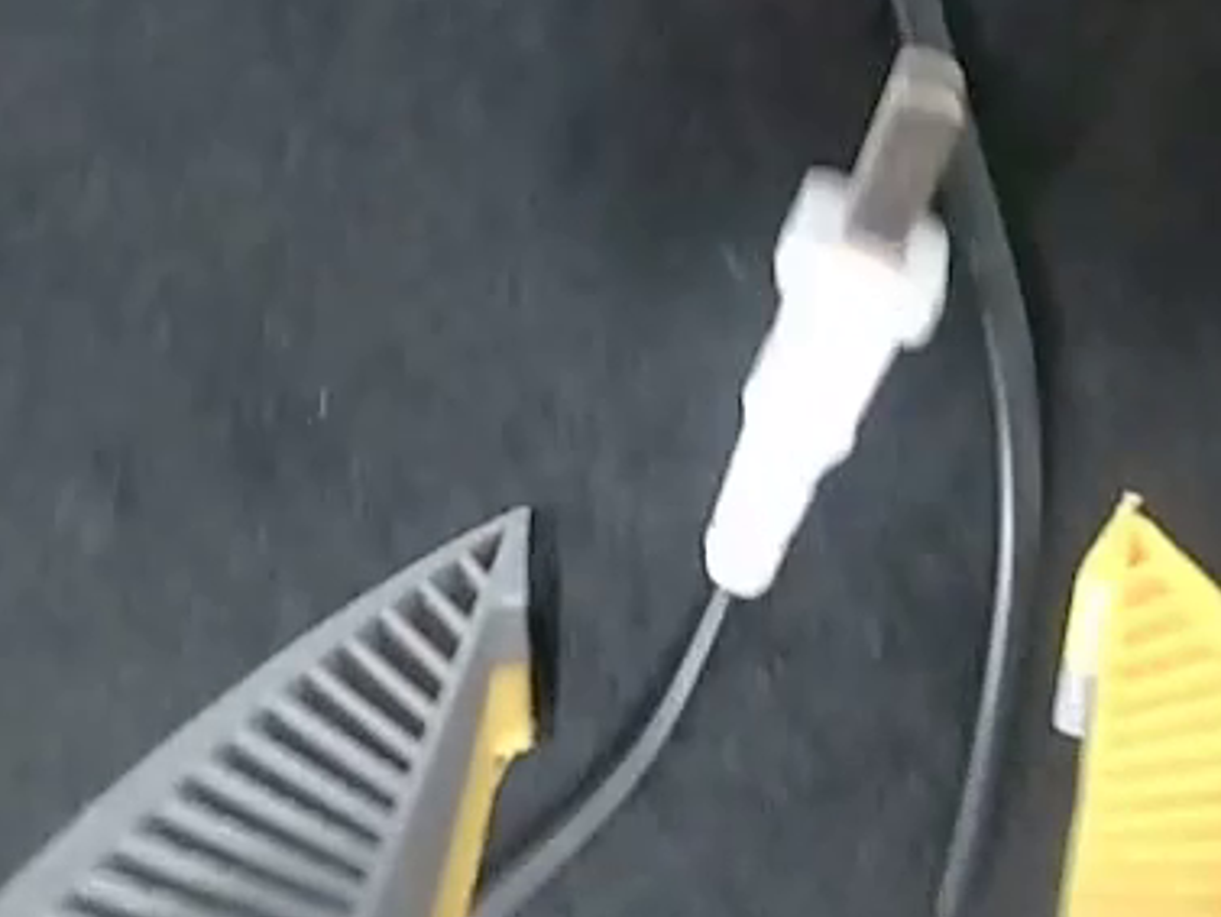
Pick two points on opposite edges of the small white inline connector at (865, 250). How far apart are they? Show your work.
True span: about 5.0 cm
Edges: (795, 534), (916, 50)
Span in pixels = sqrt((916 - 795)^2 + (534 - 50)^2) = 499 px
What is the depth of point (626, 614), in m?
0.160
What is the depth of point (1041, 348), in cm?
14.8
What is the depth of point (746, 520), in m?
0.147
